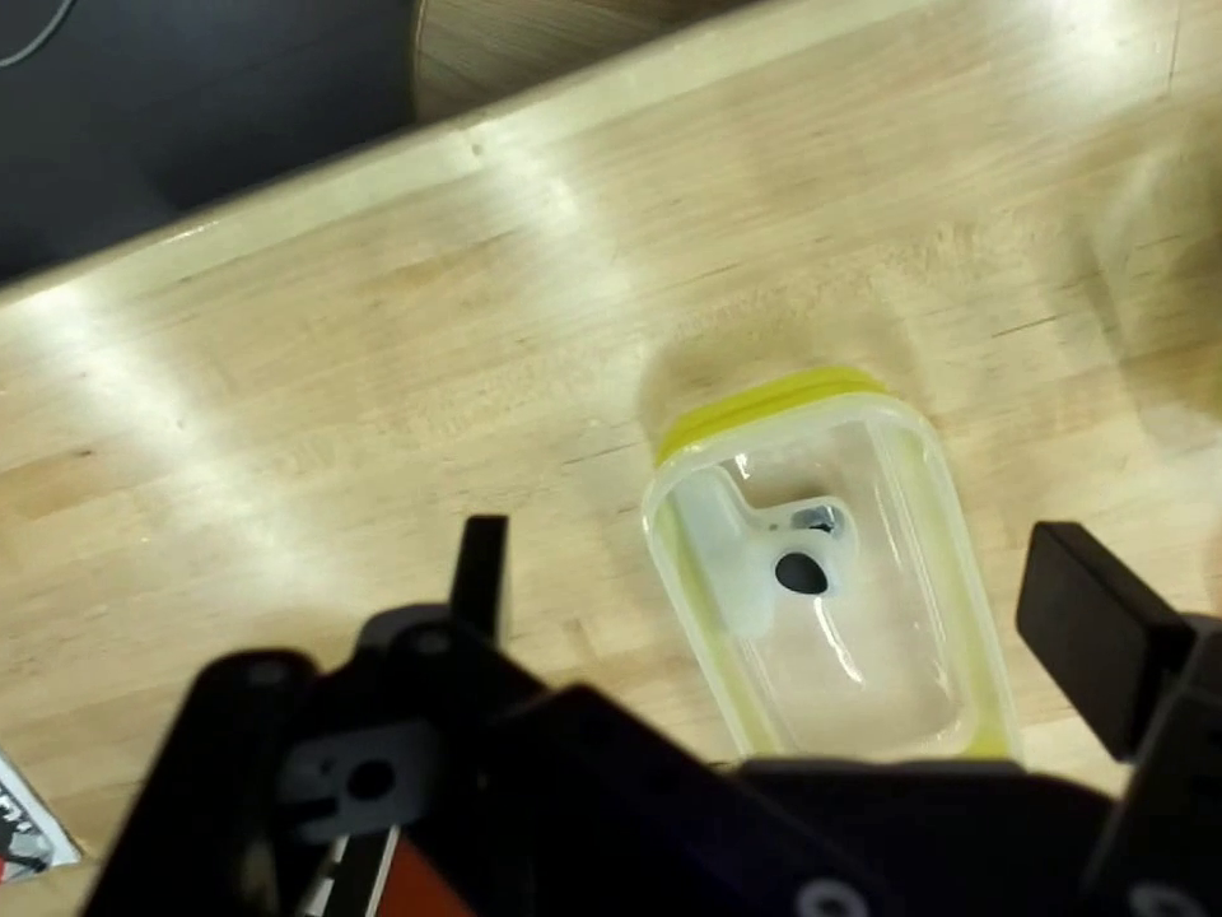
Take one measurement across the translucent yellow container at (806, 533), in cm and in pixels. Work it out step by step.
Physical span ≈ 13.3 cm
Edges: (685, 631), (970, 546)
Span in pixels = √((970 − 685)² + (631 − 546)²) = 297 px
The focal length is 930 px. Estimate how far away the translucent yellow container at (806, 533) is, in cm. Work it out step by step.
Depth = focal length × physical span / span in pixels = 930 × 13.3 / 297 = 41.6 cm
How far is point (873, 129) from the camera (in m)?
0.344
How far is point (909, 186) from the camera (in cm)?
35.3
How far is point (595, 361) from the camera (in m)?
0.390
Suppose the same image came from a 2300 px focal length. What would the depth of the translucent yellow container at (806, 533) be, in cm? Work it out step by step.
Depth = focal length × physical span / span in pixels = 2300 × 13.3 / 297 = 103.0 cm
